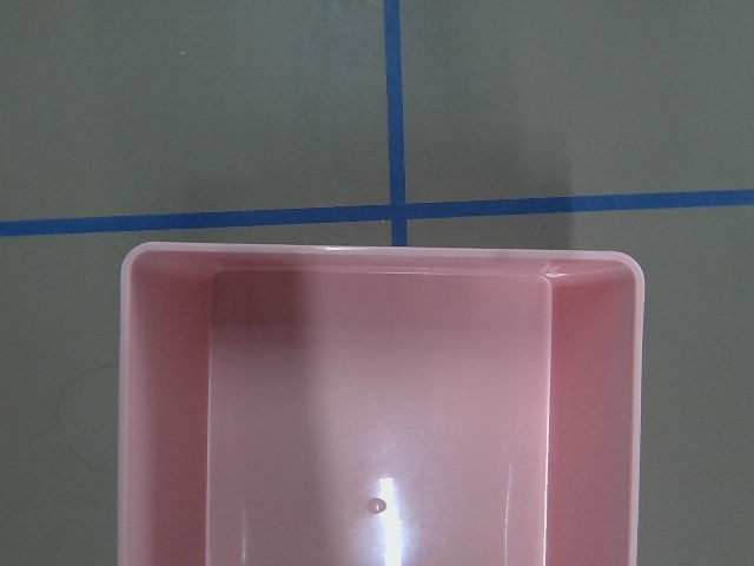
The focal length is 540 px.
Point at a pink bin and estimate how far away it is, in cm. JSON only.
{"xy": [333, 406], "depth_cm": 35.2}
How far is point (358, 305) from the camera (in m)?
0.35
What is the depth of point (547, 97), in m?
0.35
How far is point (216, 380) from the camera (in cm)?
35.3
